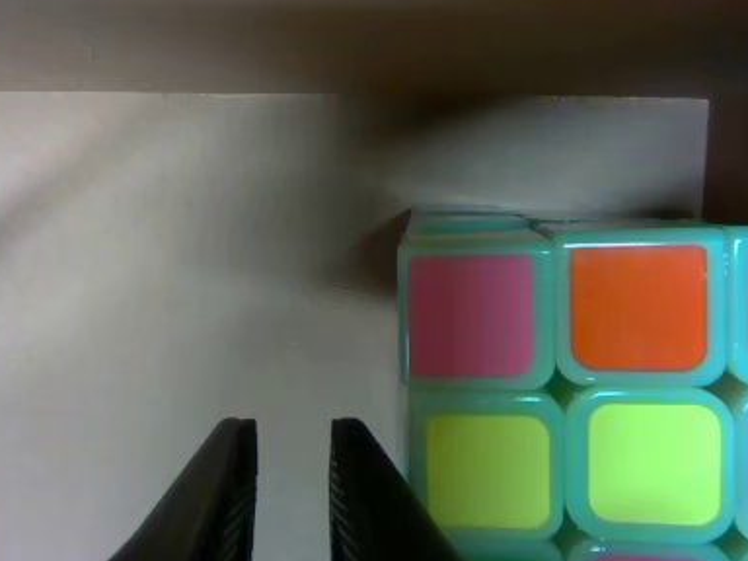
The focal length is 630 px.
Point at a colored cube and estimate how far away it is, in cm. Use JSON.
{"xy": [647, 437], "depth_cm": 7.6}
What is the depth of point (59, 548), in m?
0.15
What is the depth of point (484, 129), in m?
0.13
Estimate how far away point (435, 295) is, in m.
0.08
